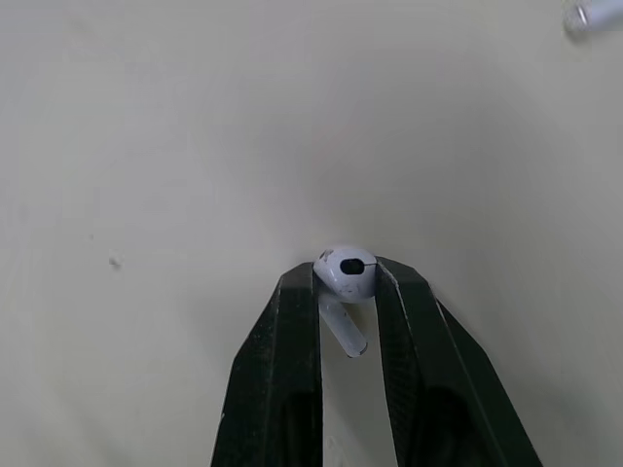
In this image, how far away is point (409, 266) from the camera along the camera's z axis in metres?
0.099

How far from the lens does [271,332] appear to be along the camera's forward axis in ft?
0.228

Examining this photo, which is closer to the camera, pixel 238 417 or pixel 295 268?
pixel 238 417

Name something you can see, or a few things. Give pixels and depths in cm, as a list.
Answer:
- white earbud [346,275]: 9.2 cm

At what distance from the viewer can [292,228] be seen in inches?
4.02

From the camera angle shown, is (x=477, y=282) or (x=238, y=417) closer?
(x=238, y=417)

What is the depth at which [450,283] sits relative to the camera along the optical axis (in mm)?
99

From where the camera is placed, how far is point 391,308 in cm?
7.8

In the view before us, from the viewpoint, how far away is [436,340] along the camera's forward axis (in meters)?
0.065

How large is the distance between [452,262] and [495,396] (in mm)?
44

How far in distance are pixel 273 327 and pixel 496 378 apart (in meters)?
0.039

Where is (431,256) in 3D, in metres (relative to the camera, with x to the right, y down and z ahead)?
(0.031, 0.005, 0.099)

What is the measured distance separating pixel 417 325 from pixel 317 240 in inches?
1.60

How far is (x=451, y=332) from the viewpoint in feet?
0.221

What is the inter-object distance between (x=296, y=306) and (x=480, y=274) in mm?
54

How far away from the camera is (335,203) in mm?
101

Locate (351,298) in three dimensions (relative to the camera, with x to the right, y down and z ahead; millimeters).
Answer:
(10, 15, 93)
